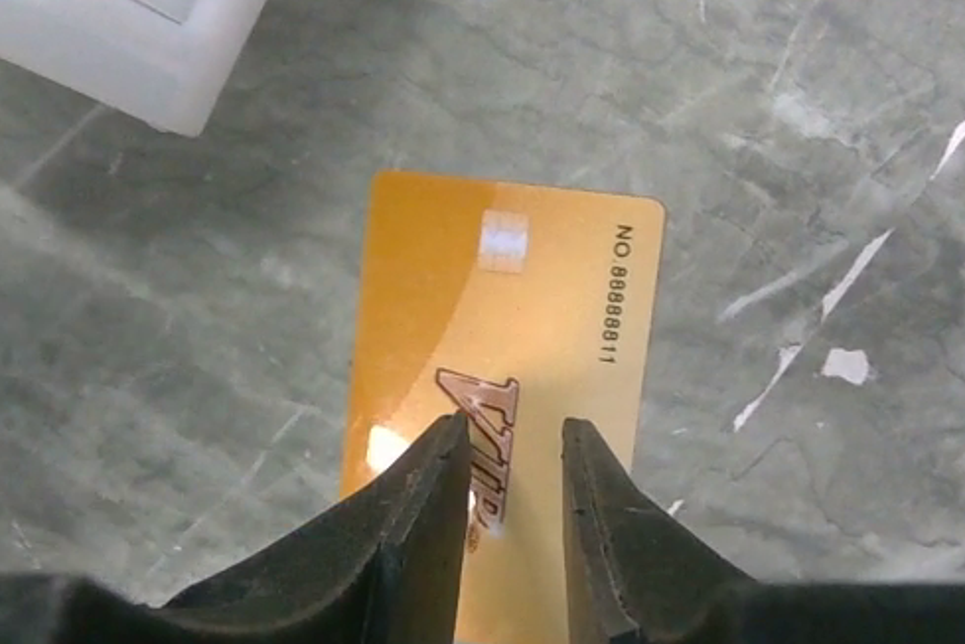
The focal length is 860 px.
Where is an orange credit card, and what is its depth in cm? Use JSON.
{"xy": [508, 269], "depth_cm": 15.4}
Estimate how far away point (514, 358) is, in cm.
15.5
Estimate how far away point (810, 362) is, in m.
0.146
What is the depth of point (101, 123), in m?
0.167
